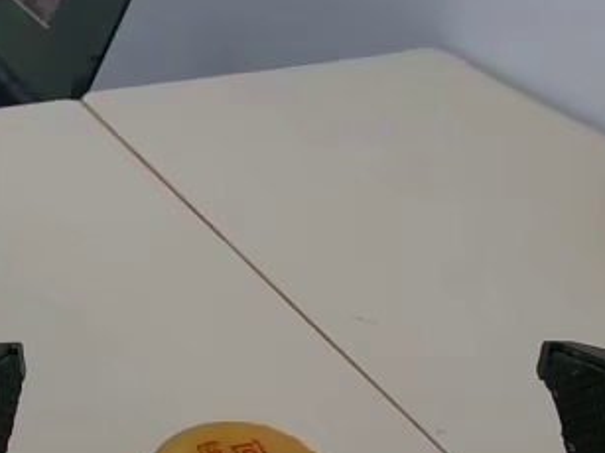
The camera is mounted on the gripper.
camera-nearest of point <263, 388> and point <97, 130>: Point <263, 388>.
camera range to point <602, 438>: 9.3 centimetres.
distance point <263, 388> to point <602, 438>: 27.6 centimetres.
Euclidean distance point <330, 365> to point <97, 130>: 29.2 centimetres.
